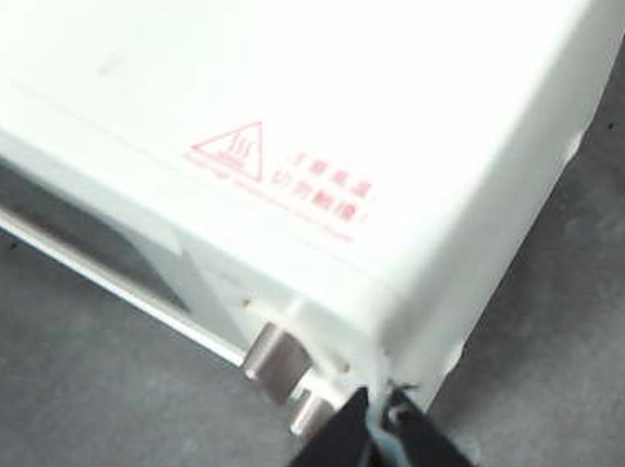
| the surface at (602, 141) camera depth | 412 mm |
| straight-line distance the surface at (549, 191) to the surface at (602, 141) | 68 mm |
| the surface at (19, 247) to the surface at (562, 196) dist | 298 mm |
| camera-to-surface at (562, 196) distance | 400 mm |
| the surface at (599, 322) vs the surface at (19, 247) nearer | The surface at (599, 322) |
